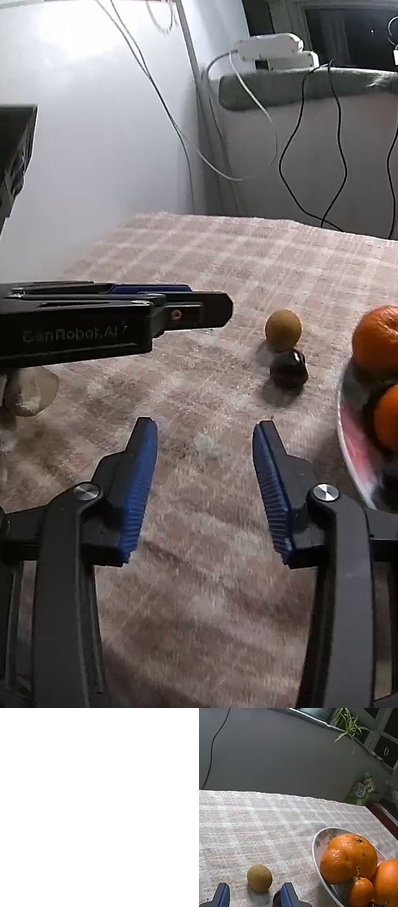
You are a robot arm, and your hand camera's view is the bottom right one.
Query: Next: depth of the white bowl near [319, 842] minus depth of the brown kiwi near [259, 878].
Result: approx. 8 centimeters
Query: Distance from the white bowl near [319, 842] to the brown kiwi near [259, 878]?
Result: approx. 11 centimeters
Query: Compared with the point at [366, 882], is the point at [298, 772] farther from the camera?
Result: yes
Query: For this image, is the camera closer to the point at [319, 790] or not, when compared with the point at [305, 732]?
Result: no
